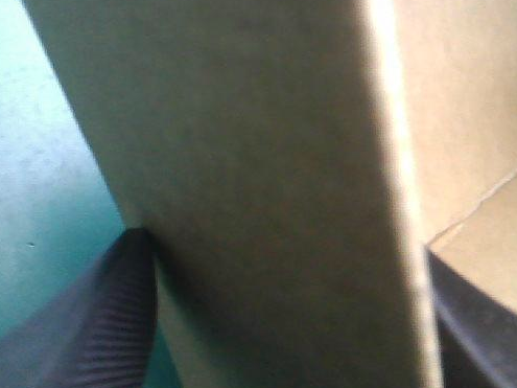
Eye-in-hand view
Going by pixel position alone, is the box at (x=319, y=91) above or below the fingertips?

In the camera image, the box at (x=319, y=91) is above the fingertips.

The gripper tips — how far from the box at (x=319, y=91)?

Measured at the fingertips, my distance to the box at (x=319, y=91) is 6.8 centimeters.

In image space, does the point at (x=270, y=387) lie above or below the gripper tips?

The point at (x=270, y=387) appears below the gripper tips in the photo.

